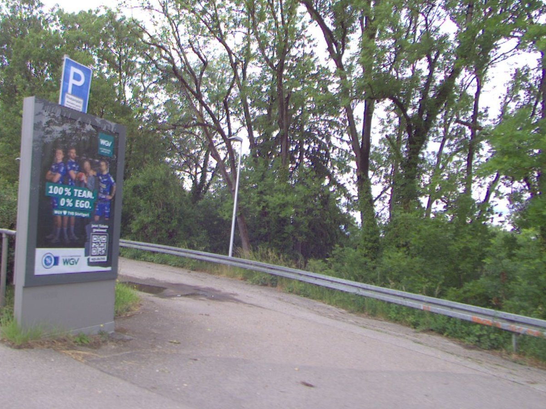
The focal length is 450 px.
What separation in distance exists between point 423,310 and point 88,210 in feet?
27.0

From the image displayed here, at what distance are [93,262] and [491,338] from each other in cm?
759

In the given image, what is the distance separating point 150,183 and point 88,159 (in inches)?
688

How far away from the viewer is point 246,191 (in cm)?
2630

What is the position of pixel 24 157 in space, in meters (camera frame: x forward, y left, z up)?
(31.70, 18.52, 3.42)

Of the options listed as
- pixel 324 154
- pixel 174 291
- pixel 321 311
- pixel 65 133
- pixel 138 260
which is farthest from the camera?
pixel 324 154

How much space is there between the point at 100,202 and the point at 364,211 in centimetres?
1636

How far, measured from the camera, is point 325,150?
38.2 meters

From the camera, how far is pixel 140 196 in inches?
862

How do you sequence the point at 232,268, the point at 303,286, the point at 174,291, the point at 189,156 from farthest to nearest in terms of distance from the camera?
the point at 189,156
the point at 232,268
the point at 303,286
the point at 174,291

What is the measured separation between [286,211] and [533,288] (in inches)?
544

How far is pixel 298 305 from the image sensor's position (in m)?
11.5

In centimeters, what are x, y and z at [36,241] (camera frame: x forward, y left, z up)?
(436, 244, -36)

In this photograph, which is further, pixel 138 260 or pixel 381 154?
pixel 381 154

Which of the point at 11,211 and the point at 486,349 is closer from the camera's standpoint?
the point at 11,211

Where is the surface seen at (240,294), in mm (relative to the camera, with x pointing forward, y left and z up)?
(12257, 908, -2409)

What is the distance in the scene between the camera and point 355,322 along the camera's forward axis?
10.3m

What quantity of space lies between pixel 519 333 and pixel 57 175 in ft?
27.2

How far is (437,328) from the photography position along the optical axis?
9919mm

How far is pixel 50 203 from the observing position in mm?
4514

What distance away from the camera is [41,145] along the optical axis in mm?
4416

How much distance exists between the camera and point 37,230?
436cm

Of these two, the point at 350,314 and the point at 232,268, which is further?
the point at 232,268
